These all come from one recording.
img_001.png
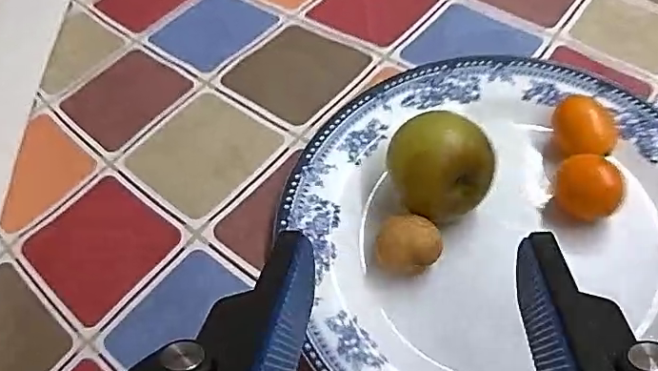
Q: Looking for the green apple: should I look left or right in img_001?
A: Right
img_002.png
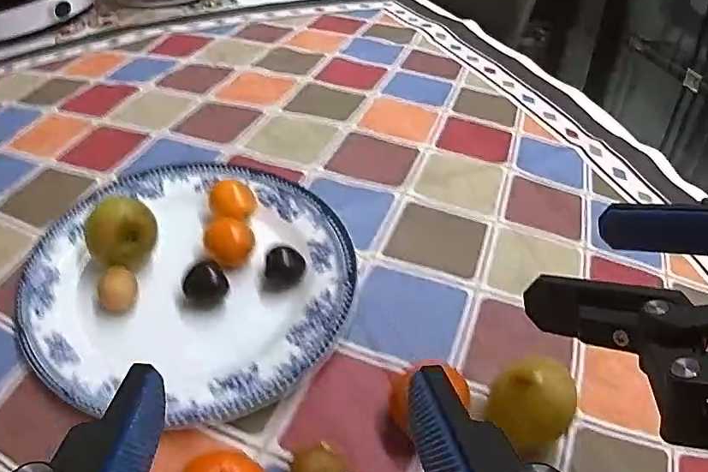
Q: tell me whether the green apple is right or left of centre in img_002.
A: Left
